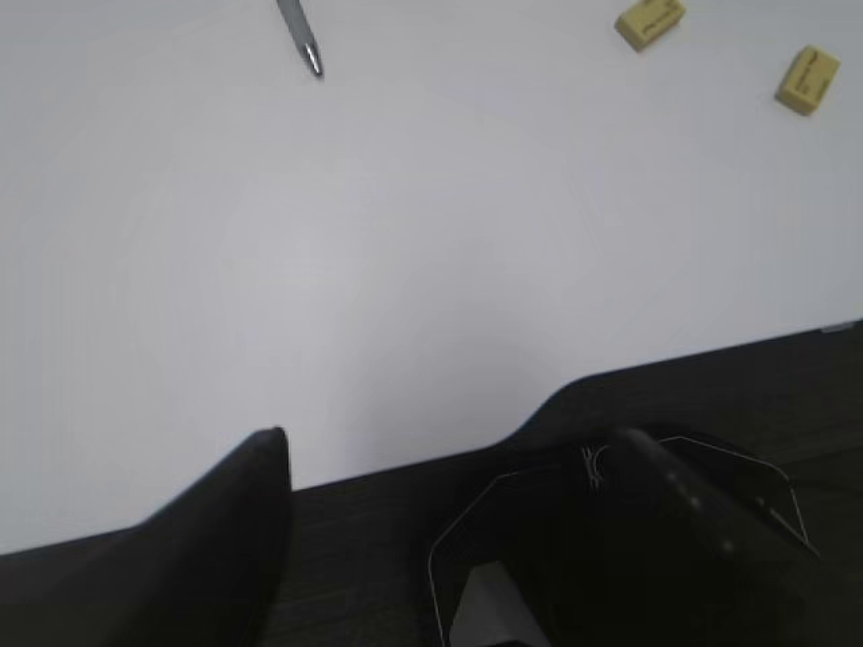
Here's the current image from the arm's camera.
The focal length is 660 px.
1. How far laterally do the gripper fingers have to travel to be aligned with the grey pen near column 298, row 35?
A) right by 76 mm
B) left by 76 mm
B
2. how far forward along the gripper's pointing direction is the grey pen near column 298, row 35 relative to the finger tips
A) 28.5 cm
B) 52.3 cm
A
